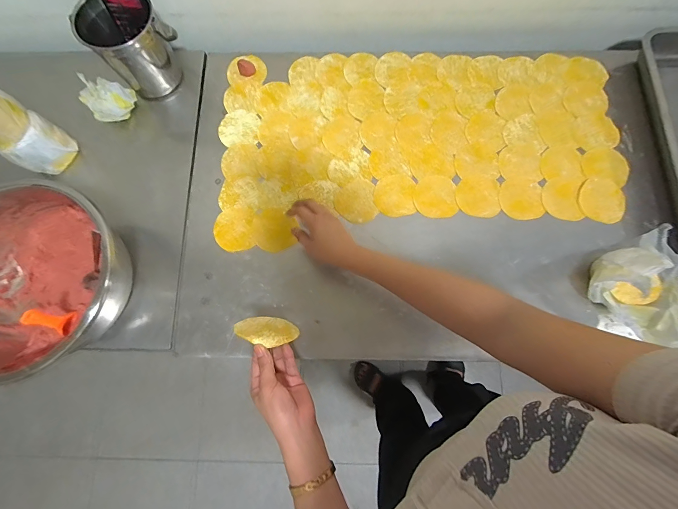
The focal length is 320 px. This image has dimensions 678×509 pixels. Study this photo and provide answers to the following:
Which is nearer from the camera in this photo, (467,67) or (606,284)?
(606,284)

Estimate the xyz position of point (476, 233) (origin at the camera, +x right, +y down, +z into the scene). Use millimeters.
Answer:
(246, -38, 582)

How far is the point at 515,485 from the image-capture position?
20.6 cm

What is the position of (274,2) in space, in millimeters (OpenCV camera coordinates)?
(-132, -515, 662)

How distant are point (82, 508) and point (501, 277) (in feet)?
5.471

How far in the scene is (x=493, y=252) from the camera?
573 mm

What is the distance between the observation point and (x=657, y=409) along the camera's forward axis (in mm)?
200

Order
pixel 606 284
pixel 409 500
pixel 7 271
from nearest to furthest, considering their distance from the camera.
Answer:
1. pixel 409 500
2. pixel 606 284
3. pixel 7 271

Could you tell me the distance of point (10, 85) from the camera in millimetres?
659

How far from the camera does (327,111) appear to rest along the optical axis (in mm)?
644

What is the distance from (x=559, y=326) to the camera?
0.313 meters

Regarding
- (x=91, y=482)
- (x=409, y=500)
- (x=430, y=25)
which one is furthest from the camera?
(x=91, y=482)

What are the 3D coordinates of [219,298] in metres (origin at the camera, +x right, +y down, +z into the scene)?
(-0.209, 0.077, 0.568)

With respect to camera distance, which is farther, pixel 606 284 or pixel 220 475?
pixel 220 475

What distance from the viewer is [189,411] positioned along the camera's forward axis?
4.135 feet

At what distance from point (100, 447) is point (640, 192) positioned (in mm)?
1826

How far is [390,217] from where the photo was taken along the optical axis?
595 millimetres

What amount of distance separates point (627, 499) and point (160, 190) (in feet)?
2.400

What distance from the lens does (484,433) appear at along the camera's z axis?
0.813 ft

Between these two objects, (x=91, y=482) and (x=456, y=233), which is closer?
(x=456, y=233)

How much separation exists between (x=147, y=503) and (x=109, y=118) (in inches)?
53.52

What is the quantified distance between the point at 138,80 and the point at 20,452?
1490mm

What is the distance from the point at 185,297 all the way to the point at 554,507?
552 millimetres
